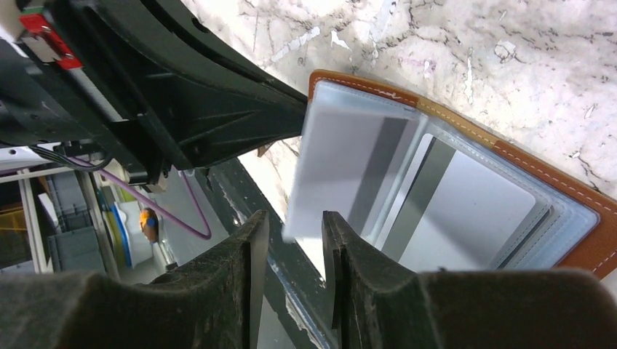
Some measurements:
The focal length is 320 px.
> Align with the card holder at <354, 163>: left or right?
right
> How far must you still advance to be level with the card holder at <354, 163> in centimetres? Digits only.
3.5
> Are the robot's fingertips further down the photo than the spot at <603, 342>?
no
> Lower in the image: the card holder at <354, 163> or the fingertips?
the fingertips
